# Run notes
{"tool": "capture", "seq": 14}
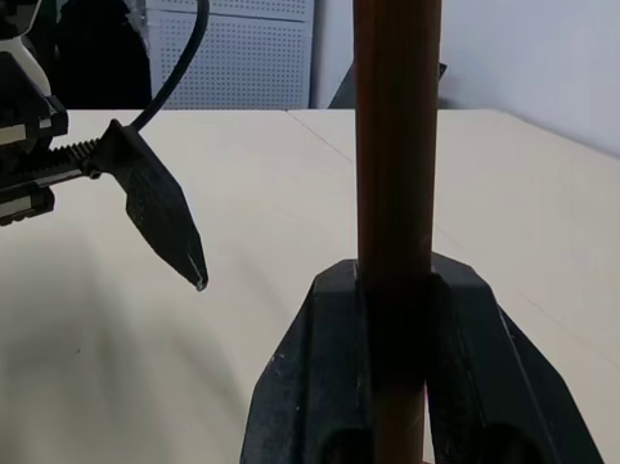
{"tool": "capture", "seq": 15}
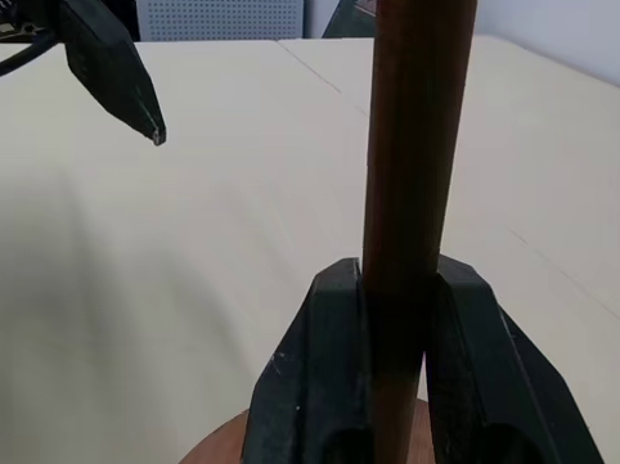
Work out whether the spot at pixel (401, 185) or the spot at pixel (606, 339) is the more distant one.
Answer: Checking the spot at pixel (401, 185) against the spot at pixel (606, 339), the farther from the camera turns out to be the spot at pixel (606, 339).
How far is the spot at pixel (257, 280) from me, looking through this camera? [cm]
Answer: Looking through the camera, the spot at pixel (257, 280) is about 23.7 cm away.
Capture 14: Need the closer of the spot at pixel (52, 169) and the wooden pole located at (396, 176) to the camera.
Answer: Comparing how far the spot at pixel (52, 169) and the wooden pole located at (396, 176) are from the camera, the nearer is the wooden pole located at (396, 176).
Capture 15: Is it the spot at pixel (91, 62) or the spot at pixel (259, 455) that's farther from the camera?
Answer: Ranking the spot at pixel (91, 62) and the spot at pixel (259, 455) by depth, the farther comes out as the spot at pixel (91, 62).
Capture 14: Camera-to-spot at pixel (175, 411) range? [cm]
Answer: The range from the camera to the spot at pixel (175, 411) is 22.5 cm.
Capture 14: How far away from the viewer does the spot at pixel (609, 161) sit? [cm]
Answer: The spot at pixel (609, 161) lies at roughly 62.5 cm from the camera.
